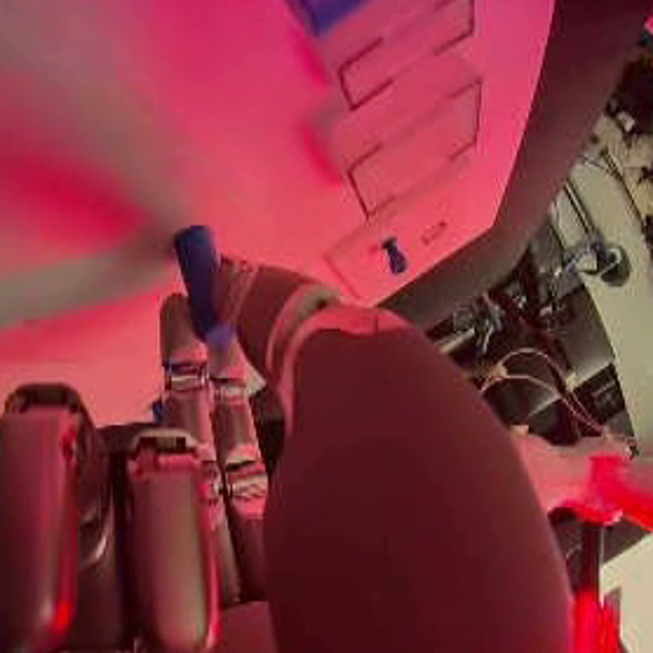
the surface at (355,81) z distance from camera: 10.0 cm.
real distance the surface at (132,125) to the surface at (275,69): 4.7 cm.
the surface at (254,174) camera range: 12.5 cm.
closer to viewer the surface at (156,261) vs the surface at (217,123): The surface at (217,123).
